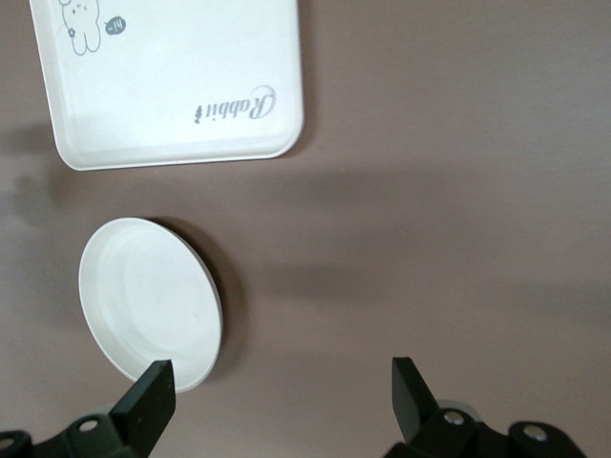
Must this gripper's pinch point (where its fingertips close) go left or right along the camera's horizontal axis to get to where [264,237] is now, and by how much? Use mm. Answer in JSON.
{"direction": "left", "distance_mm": 30}

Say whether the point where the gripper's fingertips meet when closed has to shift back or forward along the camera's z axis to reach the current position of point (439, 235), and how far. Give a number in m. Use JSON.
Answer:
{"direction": "forward", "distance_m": 0.126}

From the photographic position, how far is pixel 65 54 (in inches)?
15.55

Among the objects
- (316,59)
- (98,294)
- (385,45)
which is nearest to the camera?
(385,45)

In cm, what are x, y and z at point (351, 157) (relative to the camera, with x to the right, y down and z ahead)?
(3.6, -6.0, 30.4)

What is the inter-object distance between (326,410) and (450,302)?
0.546 ft

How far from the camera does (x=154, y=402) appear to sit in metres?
0.130

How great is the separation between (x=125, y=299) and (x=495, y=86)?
430mm

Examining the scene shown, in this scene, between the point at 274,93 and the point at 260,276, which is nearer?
the point at 274,93

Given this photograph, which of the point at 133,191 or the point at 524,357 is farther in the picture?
the point at 133,191

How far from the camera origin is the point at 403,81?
0.909 feet

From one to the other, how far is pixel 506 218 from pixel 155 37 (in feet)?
1.145

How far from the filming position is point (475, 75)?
25.9 centimetres

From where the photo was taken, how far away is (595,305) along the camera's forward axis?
25.8 centimetres

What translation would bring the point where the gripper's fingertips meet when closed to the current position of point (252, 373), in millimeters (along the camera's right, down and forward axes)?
(-48, 91, 225)

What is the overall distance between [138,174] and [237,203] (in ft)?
0.410

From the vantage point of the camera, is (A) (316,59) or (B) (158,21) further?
(B) (158,21)

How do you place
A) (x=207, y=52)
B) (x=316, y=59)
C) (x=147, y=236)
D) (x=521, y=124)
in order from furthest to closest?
(x=147, y=236), (x=207, y=52), (x=316, y=59), (x=521, y=124)

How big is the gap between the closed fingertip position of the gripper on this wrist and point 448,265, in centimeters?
17.9

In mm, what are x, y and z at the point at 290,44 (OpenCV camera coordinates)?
(-14, -153, 301)

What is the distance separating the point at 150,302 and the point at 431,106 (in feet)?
1.171

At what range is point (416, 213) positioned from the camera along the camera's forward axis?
29.2cm

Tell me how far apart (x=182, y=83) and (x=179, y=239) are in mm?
150

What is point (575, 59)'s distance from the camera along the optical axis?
23.6 cm

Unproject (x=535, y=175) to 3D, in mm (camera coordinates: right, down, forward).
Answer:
(159, -39, 256)

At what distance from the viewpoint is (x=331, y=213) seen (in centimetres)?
32.0

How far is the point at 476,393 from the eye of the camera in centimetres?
30.2
